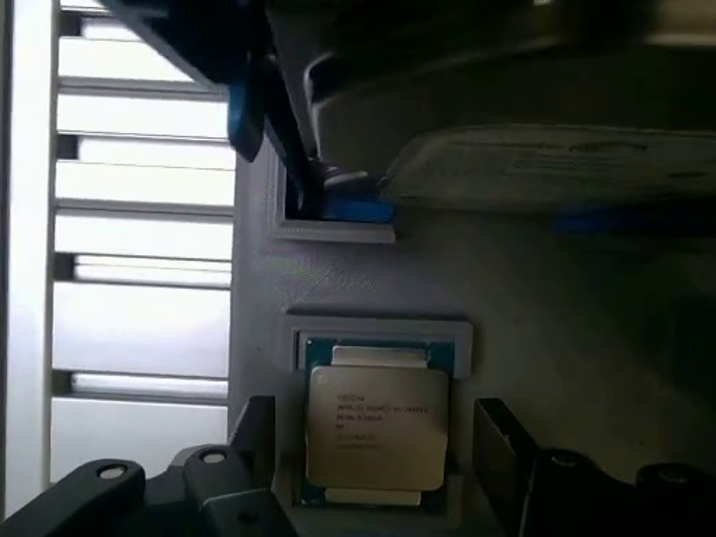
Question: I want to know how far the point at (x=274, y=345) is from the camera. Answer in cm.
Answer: 17.2

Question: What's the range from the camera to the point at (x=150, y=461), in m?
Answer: 0.182

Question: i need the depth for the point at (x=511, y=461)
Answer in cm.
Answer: 11.6

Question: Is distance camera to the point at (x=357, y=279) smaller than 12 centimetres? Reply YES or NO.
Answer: NO

